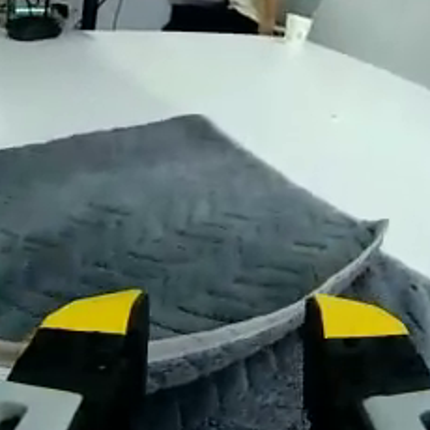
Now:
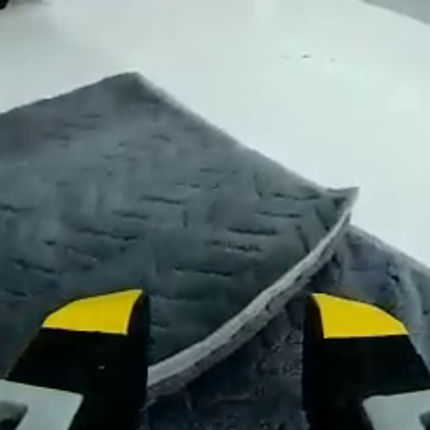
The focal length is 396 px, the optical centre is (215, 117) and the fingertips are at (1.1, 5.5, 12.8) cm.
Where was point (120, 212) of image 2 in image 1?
[207, 222]
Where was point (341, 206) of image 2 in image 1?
[375, 233]
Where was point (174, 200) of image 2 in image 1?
[249, 218]
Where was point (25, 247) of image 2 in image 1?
[135, 243]
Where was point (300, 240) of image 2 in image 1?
[344, 255]
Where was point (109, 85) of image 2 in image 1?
[180, 122]
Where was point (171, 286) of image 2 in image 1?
[255, 279]
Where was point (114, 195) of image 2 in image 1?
[201, 209]
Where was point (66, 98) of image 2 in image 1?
[143, 129]
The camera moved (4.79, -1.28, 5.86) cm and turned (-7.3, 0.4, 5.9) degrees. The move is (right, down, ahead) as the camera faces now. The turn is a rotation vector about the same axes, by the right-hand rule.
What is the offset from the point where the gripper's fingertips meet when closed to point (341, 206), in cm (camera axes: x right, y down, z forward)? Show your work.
Same point in image 1: (375, 233)
Lens distortion: too large to triangulate
Estimated depth ≈ 21.4 cm
Right of the camera ≈ 7.2 cm
Down from the camera ≈ 5.1 cm
Offset = (right, down, depth) - fingertips = (7.2, 5.1, 21.4) - (1.1, 5.5, 12.8) = (6.1, -0.4, 8.6) cm
Would the fingertips close on that exact spot? no
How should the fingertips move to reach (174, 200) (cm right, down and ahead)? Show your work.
Same point in image 1: (249, 218)
Lens distortion: small
With the camera's turn undone = (249, 218) rotated by (7.3, -0.4, -5.9) degrees = (253, 162)
Parallax in x = 253 - 174 = 79 px
Pixels from centre = 253 - 215 = 38 px
Depth = (focal length · move right - pixels from centre · move ahead) / parallax = (396 · 4.79 - 38 · 5.86) / 79 = (1896.84 - 222.68) / 79 = 1674.16 / 79 = 21.2 cm
Right of the camera = (x - centre x) · depth / focal length = (174 - 215) · 21.2 / 396 = -2.2 cm
Down from the camera = (y - centre y) · depth / focal length = (200 - 117) · 21.2 / 396 = 4.4 cm
Offset = (right, down, depth) - fingertips = (-2.2, 4.4, 21.2) - (1.1, 5.5, 12.8) = (-3.3, -1.1, 8.4) cm
Would the fingertips close on that exact spot? no
